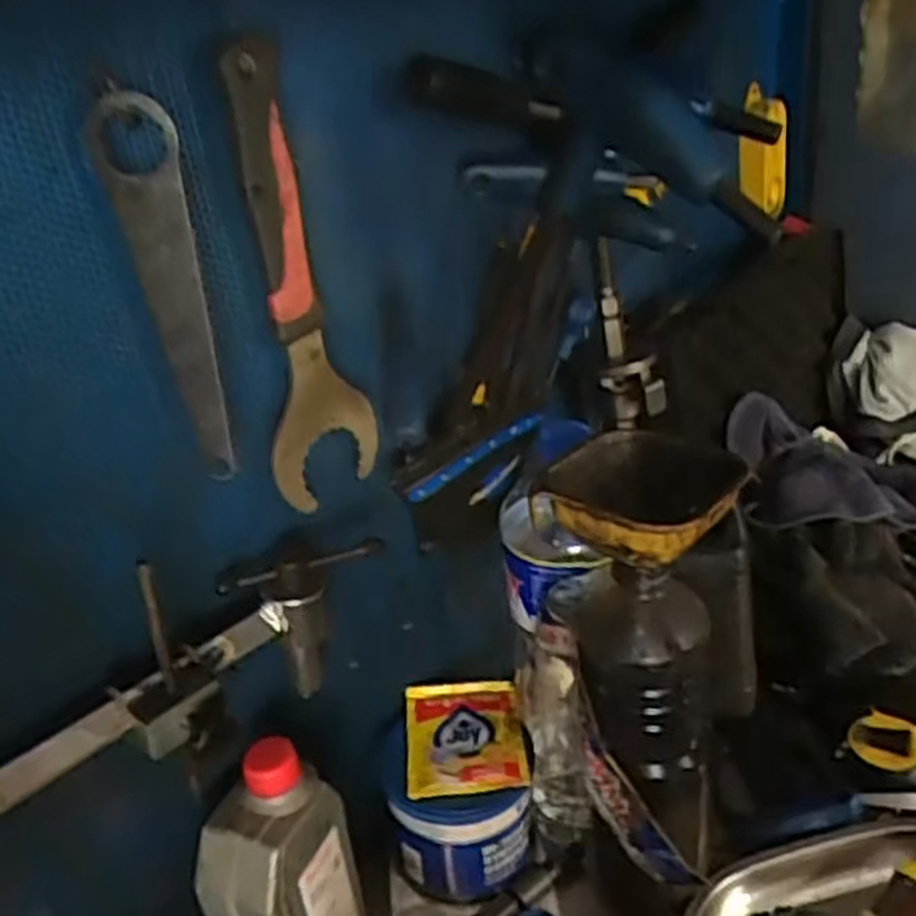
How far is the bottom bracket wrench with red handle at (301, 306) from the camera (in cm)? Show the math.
Edge pixels: (252, 36), (316, 509)
Real span across the view ≈ 25.6 cm
Span in pixels = √((316 − 252)² + (509 − 36)²) = 477 px
Focal length ≈ 920 px
Depth = focal length × real span ÷ span in pixels = 920 × 25.6 ÷ 477 = 49.4 cm
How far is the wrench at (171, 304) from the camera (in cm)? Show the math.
Edge pixels: (95, 100), (235, 467)
Real span across the view ≈ 18.6 cm
Span in pixels = √((235 − 95)² + (467 − 100)²) = 393 px
Depth = focal length × real span ÷ span in pixels = 920 × 18.6 ÷ 393 = 43.5 cm
